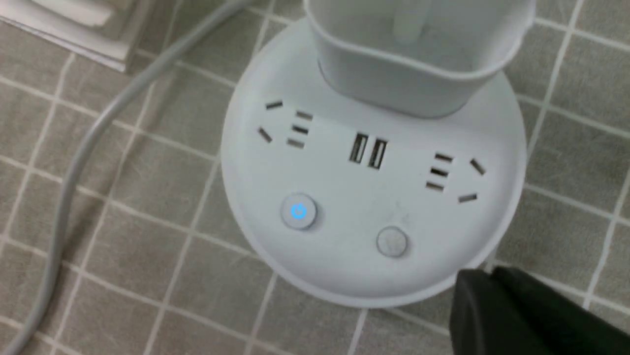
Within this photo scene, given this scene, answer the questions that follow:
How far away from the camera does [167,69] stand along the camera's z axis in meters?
0.23

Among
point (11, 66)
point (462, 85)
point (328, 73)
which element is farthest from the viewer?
point (11, 66)

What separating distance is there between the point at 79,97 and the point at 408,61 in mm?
178

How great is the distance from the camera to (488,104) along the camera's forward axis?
0.19 m

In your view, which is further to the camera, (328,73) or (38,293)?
(38,293)

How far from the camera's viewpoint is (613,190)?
0.692 ft

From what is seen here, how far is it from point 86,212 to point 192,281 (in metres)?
0.07

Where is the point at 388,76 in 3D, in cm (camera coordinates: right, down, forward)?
(2.2, -3.8, 15.5)

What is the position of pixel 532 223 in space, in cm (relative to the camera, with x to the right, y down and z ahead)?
(9.9, 1.8, 21.3)

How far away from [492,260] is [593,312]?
0.169 feet

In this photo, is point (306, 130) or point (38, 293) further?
point (38, 293)

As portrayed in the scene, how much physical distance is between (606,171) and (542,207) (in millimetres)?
34

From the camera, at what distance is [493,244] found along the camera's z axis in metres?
0.19

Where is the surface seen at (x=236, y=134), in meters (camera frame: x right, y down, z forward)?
(-0.039, -0.023, 0.199)

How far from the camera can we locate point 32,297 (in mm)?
229

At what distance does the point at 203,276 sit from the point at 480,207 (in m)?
0.14

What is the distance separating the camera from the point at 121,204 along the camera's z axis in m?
0.23

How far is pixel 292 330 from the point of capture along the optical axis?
0.718ft

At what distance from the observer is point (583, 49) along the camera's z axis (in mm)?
214

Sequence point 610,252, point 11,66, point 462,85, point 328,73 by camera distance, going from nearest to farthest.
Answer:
1. point 462,85
2. point 328,73
3. point 610,252
4. point 11,66

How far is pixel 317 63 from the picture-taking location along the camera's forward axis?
0.20 metres

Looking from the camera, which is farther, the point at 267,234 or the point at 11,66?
the point at 11,66

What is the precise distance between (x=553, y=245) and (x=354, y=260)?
0.10 meters
